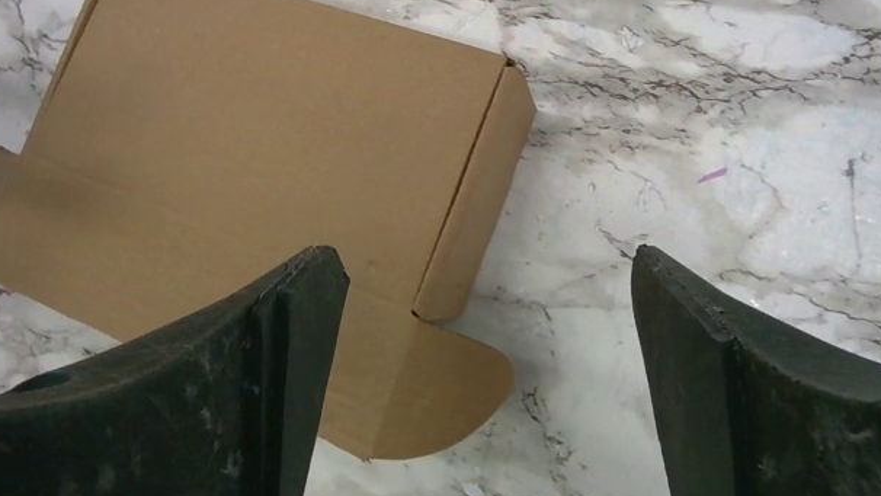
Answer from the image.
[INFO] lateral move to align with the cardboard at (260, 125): left: 0.08 m
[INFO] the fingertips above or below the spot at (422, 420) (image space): above
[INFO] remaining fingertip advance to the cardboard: 0.08 m
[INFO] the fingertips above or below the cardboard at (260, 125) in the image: below
